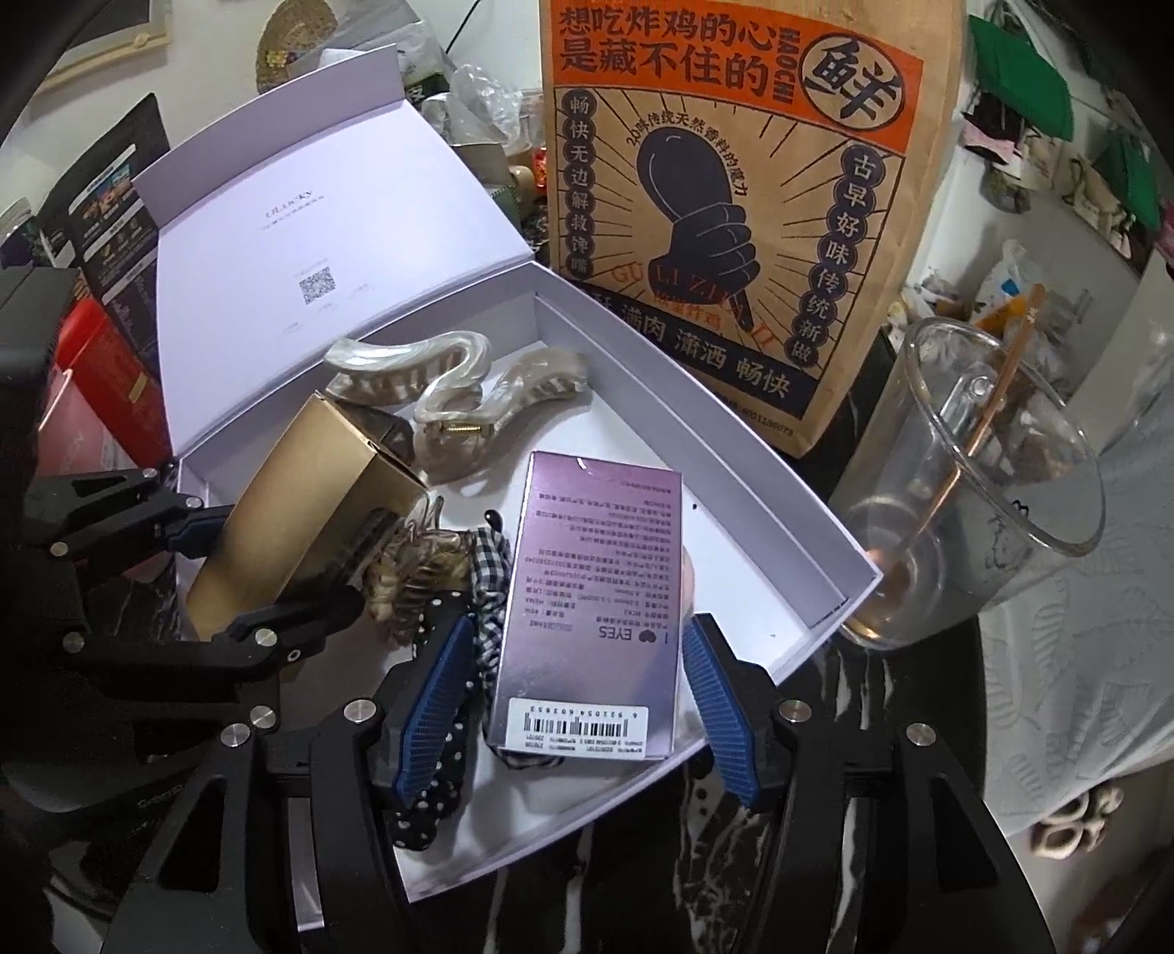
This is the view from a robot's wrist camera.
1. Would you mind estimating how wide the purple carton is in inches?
1.8 inches
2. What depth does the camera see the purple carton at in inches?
4.6 inches
